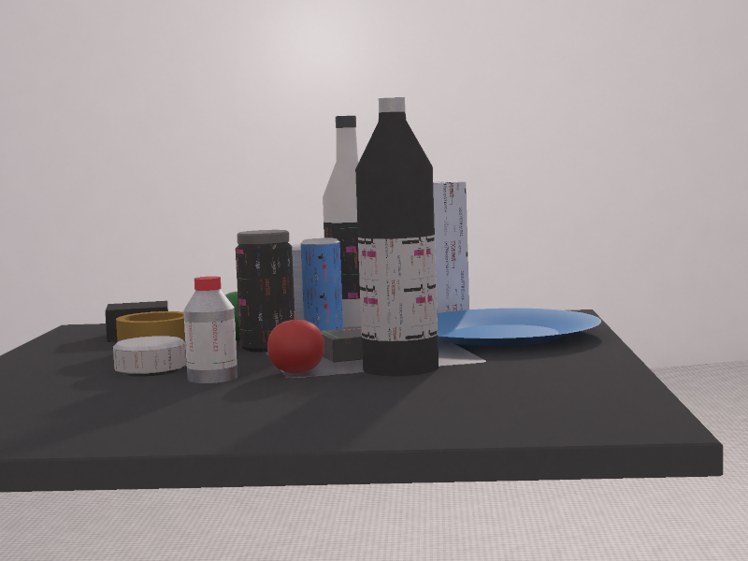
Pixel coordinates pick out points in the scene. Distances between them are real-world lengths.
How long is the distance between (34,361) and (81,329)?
0.26 metres

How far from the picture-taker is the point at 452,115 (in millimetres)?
5292

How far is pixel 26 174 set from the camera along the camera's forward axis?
4934mm

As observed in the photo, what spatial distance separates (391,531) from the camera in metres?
3.41

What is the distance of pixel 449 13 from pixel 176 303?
172.8 cm

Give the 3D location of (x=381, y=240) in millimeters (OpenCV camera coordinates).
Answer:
(9, -44, 1335)

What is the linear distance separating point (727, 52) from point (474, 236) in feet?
4.82

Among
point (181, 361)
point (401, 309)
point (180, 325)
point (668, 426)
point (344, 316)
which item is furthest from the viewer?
point (344, 316)

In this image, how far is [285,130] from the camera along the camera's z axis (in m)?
5.14

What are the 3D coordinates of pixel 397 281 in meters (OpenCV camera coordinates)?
(0.027, 0.002, 1.337)

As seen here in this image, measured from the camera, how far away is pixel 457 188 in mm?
1700

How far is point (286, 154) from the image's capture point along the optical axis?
16.909 ft

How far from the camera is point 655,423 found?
1.09m

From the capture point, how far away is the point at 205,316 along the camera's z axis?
1.34m

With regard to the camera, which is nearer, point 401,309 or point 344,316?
point 401,309

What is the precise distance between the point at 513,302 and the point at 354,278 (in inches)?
149.19

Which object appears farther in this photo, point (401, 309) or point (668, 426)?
point (401, 309)
